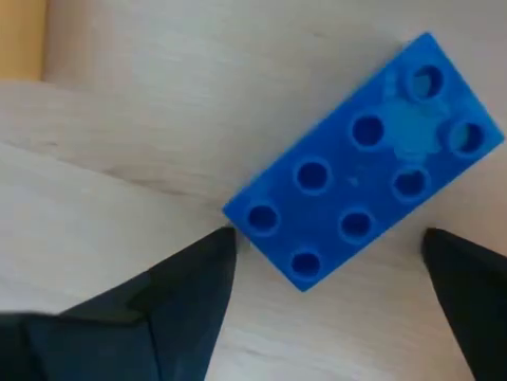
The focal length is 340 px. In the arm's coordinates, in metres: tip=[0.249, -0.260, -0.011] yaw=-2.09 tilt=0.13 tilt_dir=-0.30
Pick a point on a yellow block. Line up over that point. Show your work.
Yellow block: at (3, 22)
Spot straight below the gripper: (333, 246)
Error right in the picture ≈ -0.084 m
Error up in the picture ≈ 0.063 m
Picture right, in the arm's axes = (cos(yaw), sin(yaw)) = (cos(-2.09), sin(-2.09)) = (-0.496, -0.868)
Picture up, in the arm's axes = (-sin(yaw), cos(yaw)) = (0.868, -0.496)
Move = error right × picture right + error up × picture up = -0.084 × (-0.496, -0.868) + 0.063 × (0.868, -0.496) = (0.096, 0.042) m
Target = tip + move = (0.249, -0.260) + (0.096, 0.042) = (0.345, -0.218) m
Distance to move = √(0.096² + 0.042²) = 0.105 m
Lined up to begin with (within 0.02 m)? 0.105 ≥ 0.02, so no
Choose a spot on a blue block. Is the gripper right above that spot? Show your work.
Blue block: at (410, 131)
Spot straight below the gripper: (333, 246)
Error right in the picture ≈ 0.017 m
Error up in the picture ≈ 0.037 m
Picture right, in the arm's axes = (cos(yaw), sin(yaw)) = (cos(-2.09), sin(-2.09)) = (-0.496, -0.868)
Picture up, in the arm's axes = (-sin(yaw), cos(yaw)) = (0.868, -0.496)
Move = error right × picture right + error up × picture up = 0.017 × (-0.496, -0.868) + 0.037 × (0.868, -0.496) = (0.024, -0.033) m
Target = tip + move = (0.249, -0.260) + (0.024, -0.033) = (0.273, -0.293) m
Distance to move = √(0.024² + (-0.033)²) = 0.041 m
Lined up (within 0.02 m)? 0.041 ≥ 0.02, so no
